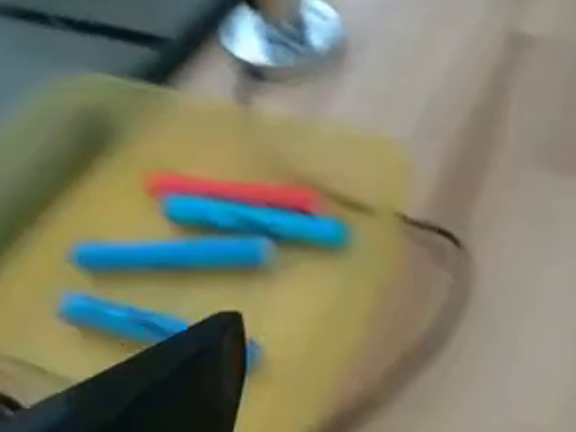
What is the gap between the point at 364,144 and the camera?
0.41m

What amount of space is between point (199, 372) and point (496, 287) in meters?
0.29

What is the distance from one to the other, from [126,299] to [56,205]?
0.355 feet

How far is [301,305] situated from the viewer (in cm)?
37.0

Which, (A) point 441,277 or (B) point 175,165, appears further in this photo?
(B) point 175,165

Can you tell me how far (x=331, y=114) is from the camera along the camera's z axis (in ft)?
1.58

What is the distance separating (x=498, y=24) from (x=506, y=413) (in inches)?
13.58

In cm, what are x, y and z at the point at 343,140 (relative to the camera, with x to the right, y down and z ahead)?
(3.7, -4.9, 41.8)

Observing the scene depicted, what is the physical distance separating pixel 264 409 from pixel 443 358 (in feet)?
0.32

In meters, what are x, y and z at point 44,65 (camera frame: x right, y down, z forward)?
(-0.780, -0.492, 2.290)

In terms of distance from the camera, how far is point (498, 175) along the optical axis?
15.97 inches

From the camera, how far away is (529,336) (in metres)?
0.33

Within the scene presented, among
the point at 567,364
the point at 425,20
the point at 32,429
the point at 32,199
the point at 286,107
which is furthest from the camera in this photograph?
the point at 425,20

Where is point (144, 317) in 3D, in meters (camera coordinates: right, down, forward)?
(-0.076, 0.056, 0.367)

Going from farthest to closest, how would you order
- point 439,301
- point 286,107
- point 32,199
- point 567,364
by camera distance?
point 286,107 > point 32,199 > point 439,301 > point 567,364

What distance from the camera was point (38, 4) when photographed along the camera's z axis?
8.447 ft

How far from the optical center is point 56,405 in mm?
77

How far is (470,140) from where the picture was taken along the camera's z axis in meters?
0.43

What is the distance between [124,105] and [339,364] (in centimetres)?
23.8

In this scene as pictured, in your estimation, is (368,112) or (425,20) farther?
(425,20)

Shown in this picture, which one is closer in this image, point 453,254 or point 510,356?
point 510,356

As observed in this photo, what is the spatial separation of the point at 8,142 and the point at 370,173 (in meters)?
0.23

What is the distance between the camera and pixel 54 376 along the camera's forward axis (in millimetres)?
344
